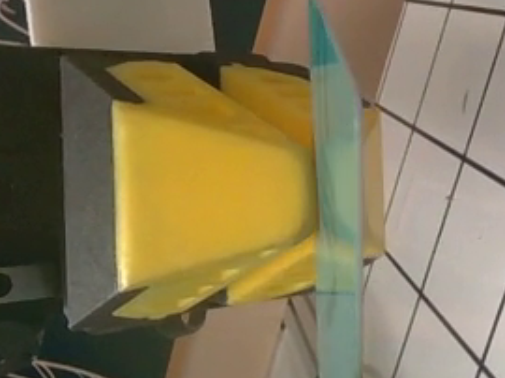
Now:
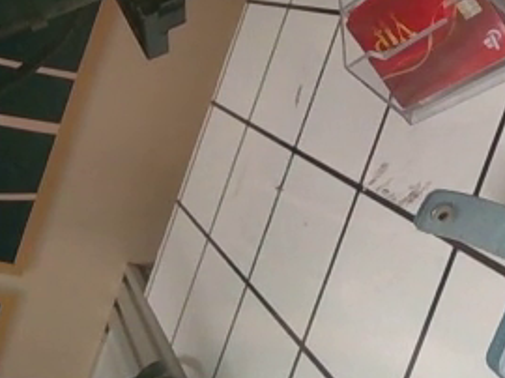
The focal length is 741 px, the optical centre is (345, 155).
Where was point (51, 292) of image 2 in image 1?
hidden
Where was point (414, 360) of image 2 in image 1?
out of view
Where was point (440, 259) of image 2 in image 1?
out of view
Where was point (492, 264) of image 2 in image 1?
out of view
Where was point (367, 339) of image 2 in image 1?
out of view
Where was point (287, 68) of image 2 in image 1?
[451, 71]
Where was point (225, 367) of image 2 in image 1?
out of view
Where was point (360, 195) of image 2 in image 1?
out of view
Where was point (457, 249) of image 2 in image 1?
out of view
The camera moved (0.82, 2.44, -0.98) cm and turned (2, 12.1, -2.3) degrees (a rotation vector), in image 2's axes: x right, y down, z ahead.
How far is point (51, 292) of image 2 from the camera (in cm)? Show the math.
Same point in image 1: hidden, so can't triangulate
Depth ≈ 75.7 cm
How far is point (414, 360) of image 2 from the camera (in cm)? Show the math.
Same point in image 1: out of view, so can't triangulate
Depth ≈ 34.7 cm
